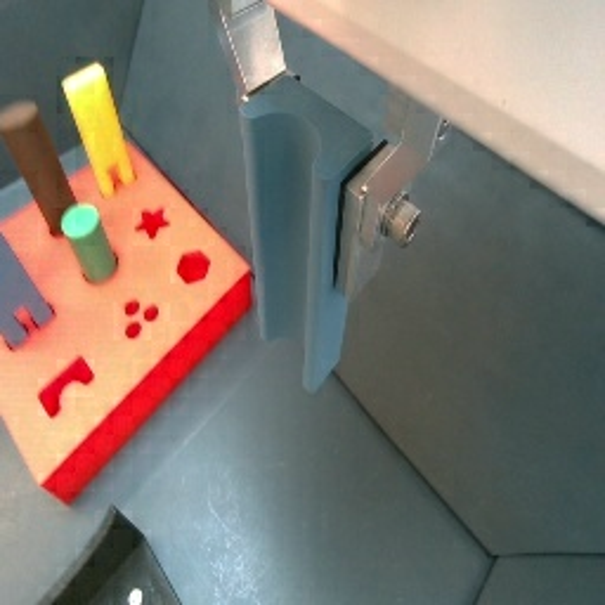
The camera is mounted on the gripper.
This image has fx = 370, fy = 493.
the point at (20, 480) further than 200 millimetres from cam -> yes
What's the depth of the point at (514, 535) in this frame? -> 303 millimetres
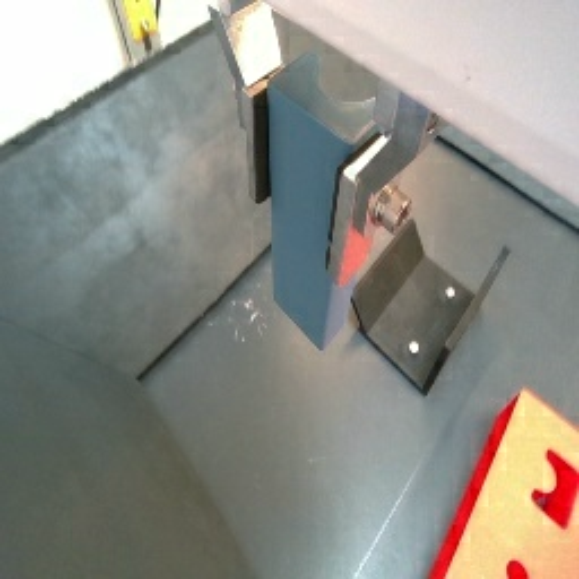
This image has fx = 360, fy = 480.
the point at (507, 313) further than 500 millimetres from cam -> no
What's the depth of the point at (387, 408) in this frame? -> 360 millimetres
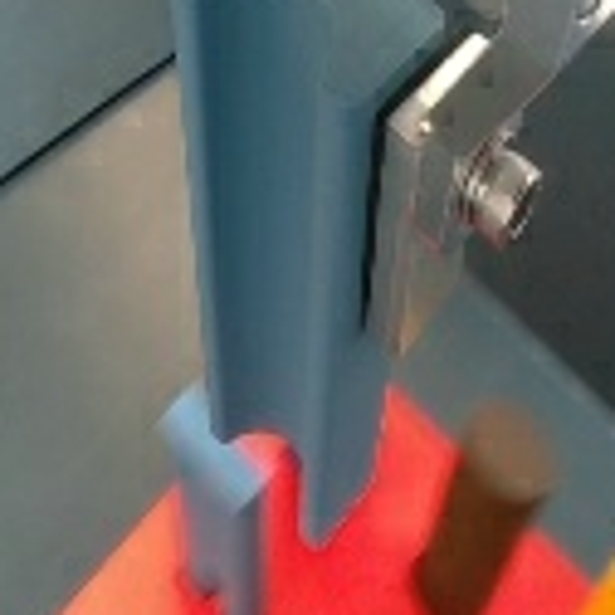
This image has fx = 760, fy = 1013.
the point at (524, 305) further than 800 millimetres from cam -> no
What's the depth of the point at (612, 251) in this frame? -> 424 millimetres
